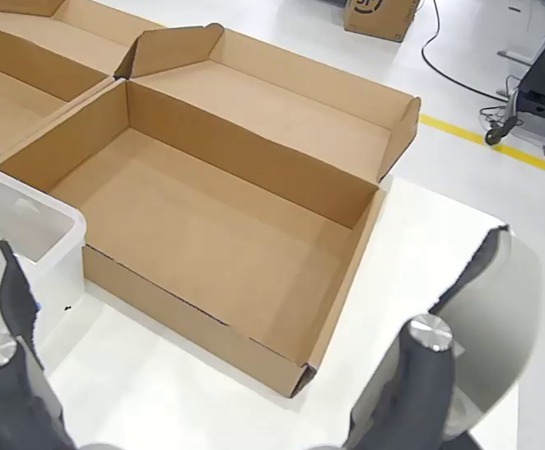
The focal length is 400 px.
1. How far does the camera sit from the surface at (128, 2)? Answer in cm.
203.6
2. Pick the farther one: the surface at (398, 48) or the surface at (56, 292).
surface at (398, 48)
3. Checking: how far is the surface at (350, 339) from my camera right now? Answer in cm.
36.9
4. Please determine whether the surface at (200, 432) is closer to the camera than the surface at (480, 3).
Yes
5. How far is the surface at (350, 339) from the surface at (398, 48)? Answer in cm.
230.6
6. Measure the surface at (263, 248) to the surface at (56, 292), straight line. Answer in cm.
20.1
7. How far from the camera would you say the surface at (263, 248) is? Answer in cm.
40.9
